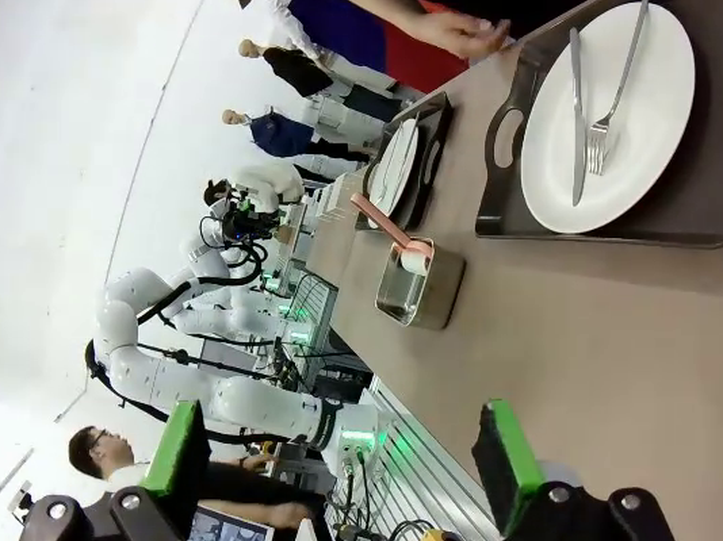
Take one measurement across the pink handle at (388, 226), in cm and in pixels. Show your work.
True size ≈ 10.8 cm
Edge pixels: (353, 194), (408, 244)
Size in the image = √((408 - 353)² + (244 - 194)²) = 74 px
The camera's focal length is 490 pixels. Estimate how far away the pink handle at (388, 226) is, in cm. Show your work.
Distance = focal length · true size / size in the image = 490 · 10.8 / 74 = 71.5 cm
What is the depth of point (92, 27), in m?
4.175
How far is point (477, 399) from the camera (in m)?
0.544
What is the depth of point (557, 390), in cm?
42.3
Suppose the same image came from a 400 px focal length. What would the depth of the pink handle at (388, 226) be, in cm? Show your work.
Distance = focal length · true size / size in the image = 400 · 10.8 / 74 = 58.4 cm
